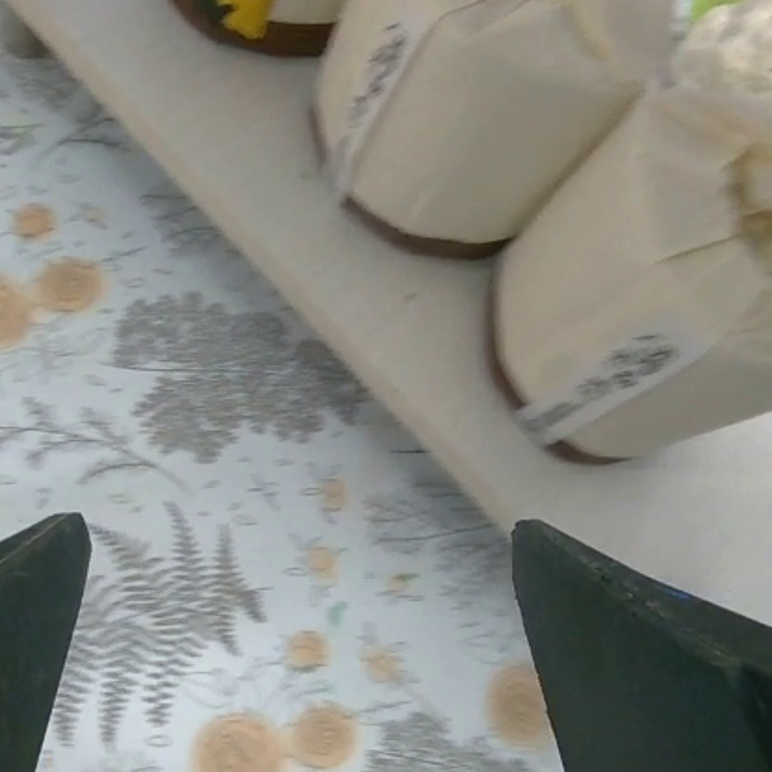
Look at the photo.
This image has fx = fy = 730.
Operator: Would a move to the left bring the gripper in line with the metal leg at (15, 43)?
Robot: Yes
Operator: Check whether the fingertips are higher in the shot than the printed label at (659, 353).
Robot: No
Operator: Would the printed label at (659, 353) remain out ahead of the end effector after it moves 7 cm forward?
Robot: Yes
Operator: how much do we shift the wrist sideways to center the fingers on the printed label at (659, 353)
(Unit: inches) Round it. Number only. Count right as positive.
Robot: 5
